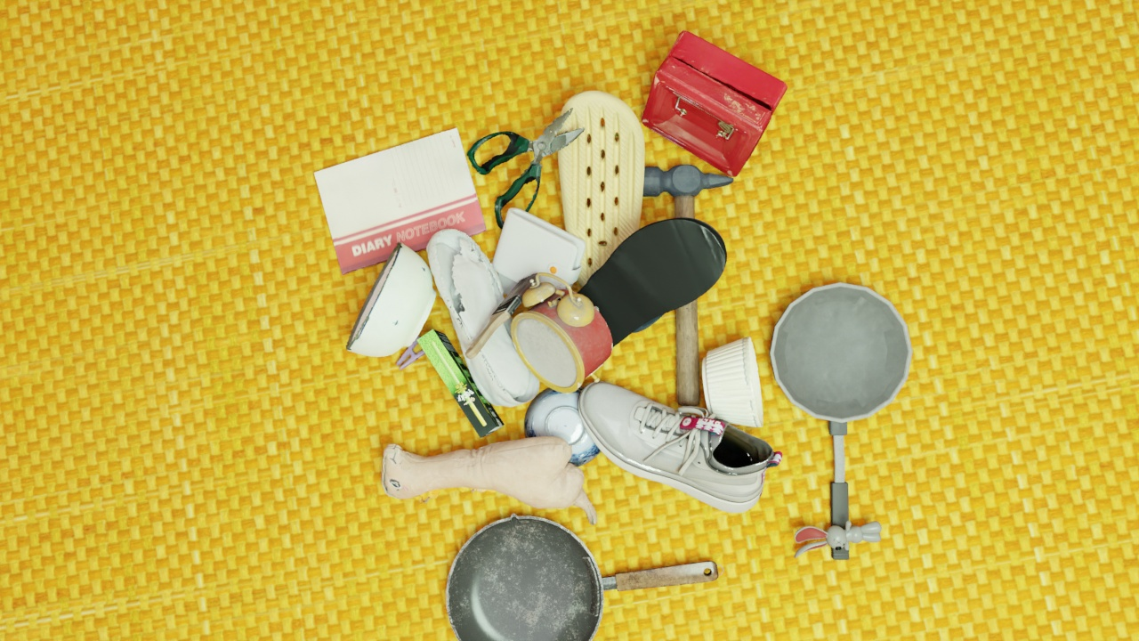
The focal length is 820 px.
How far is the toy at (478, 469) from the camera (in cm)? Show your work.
Edges: (382, 456), (584, 481)
Actual size parallel to the image plane ~ 26.3 cm
Size in pixels = sqrt((584 - 382)**2 + (481 - 456)**2) = 204 px
Depth = focal length * actual size / size in pixels = 820 * 26.3 / 204 = 105.7 cm
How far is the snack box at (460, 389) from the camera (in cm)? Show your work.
Edges: (427, 331), (493, 432)
Actual size parallel to the image plane ~ 15.6 cm
Size in pixels = sqrt((493 - 427)**2 + (432 - 331)**2) = 121 px
Depth = focal length * actual size / size in pixels = 820 * 15.6 / 121 = 105.7 cm
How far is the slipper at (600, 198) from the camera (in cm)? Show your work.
Edges: (585, 90), (585, 281)
Actual size parallel to the image plane ~ 25.2 cm
Size in pixels = 281 - 90 = 191 px
Depth = focal length * actual size / size in pixels = 820 * 25.2 / 191 = 108.2 cm
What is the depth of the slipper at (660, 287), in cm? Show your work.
Edges: (598, 309), (717, 231)
Actual size parallel to the image plane ~ 18.0 cm
Size in pixels = sqrt((717 - 598)**2 + (309 - 231)**2) = 142 px
Depth = focal length * actual size / size in pixels = 820 * 18.0 / 142 = 103.9 cm
